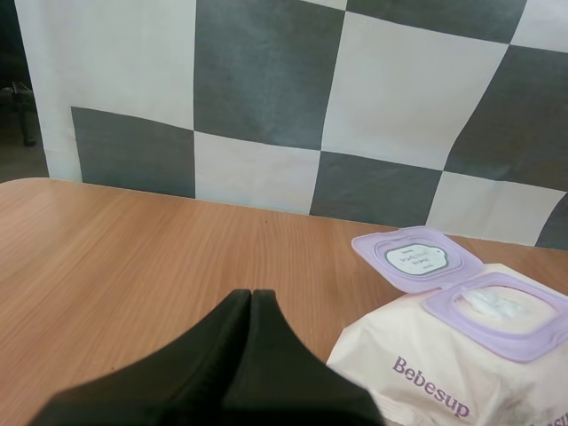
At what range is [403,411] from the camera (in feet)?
0.647

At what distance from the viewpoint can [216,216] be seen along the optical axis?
16.77 inches

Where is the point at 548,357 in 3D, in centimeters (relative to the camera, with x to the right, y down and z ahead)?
(14.3, 8.0, 19.0)

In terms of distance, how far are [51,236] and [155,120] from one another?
0.560 feet

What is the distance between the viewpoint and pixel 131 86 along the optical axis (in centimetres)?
39.4

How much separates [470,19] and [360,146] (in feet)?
0.542

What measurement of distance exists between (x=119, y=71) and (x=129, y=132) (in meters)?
0.071

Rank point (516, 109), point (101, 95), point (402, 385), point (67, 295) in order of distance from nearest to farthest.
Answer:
1. point (402, 385)
2. point (67, 295)
3. point (516, 109)
4. point (101, 95)

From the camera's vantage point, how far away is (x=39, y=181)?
44.6cm

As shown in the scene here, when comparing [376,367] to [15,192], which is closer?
[376,367]

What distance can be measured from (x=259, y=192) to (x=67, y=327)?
0.254 m

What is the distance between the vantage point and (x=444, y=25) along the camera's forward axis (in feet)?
1.045

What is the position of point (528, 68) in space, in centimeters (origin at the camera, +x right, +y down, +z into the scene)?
(22.8, -13.8, 32.8)

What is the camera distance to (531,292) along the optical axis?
0.253 metres

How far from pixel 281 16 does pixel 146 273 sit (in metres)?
0.289

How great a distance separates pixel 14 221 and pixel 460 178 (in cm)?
51.4

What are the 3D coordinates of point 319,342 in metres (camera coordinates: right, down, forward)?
(0.024, 0.107, 0.283)

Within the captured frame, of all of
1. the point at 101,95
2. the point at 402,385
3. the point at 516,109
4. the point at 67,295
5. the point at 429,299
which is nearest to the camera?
the point at 402,385

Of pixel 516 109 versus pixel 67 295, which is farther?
pixel 516 109

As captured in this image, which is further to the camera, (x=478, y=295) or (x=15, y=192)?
(x=15, y=192)

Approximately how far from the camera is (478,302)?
0.230 metres

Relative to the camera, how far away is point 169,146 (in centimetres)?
42.7

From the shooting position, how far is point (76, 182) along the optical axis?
1.520 feet
